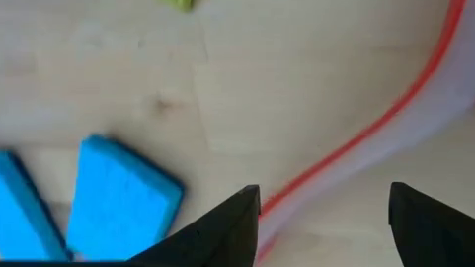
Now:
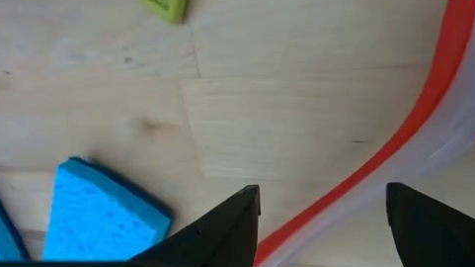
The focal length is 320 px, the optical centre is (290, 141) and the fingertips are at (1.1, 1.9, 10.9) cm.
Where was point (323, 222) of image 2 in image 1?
[318, 191]
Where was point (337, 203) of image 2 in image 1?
[330, 174]
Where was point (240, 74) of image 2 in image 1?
[244, 57]
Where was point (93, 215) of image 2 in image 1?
[113, 187]
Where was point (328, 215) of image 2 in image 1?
[322, 185]
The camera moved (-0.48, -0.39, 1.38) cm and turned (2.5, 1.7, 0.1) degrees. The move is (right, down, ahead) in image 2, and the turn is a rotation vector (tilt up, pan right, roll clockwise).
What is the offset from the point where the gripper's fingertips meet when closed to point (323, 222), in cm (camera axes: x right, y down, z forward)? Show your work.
Same point in image 1: (318, 191)
Lens distortion: small, but the shift is too small to rely on once the turn is undone
Depth by eye ~ 13.7 cm
Right of the camera = (x - centre x) * depth / focal length = (323 - 290) * 13.7 / 320 = 1.4 cm
Down from the camera = (y - centre y) * depth / focal length = (222 - 141) * 13.7 / 320 = 3.5 cm
From the fingertips = (right, down, depth) - fingertips = (1.4, 3.5, 13.7) - (1.1, 1.9, 10.9) = (0.3, 1.6, 2.8) cm
Would closing now pinch that exact spot? no
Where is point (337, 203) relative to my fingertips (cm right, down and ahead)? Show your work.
Same point in image 1: (330, 174)
Lens distortion: small
Without the rotation = (330, 174) rotated by (-2.5, -1.7, -0.1) degrees = (321, 188)
Disparity in x = 321 - 337 = -16 px
Pixels from centre = 321 - 290 = 31 px
Depth = (focal length * move right - pixels from centre * move ahead) / disparity = (320 * (-0.48) - 31 * 1.38) / (-16) = (-153.6 - 42.78) / (-16) = -196.38 / (-16) = 12.3 cm
Right of the camera = (x - centre x) * depth / focal length = (337 - 290) * 12.3 / 320 = 1.8 cm
Down from the camera = (y - centre y) * depth / focal length = (203 - 141) * 12.3 / 320 = 2.4 cm
From the fingertips = (right, down, depth) - fingertips = (1.8, 2.4, 12.3) - (1.1, 1.9, 10.9) = (0.7, 0.5, 1.4) cm
Would closing now pinch that exact spot? maybe
